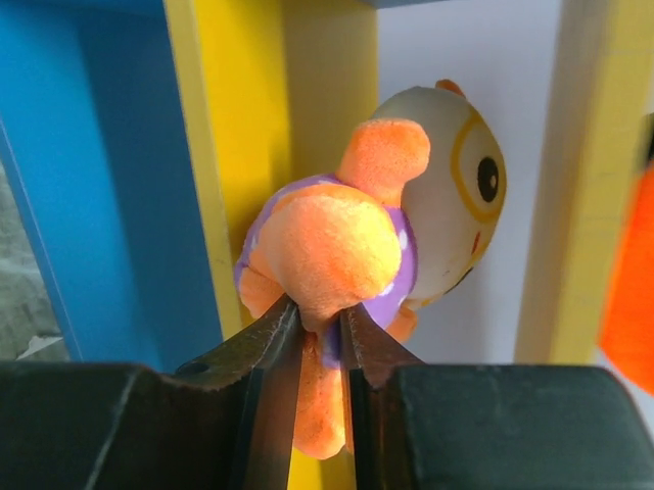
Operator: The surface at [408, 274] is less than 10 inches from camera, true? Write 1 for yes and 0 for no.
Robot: 1
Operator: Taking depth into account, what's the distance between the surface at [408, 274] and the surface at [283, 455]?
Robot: 3.4 inches
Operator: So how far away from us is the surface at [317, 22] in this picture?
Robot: 8.1 inches
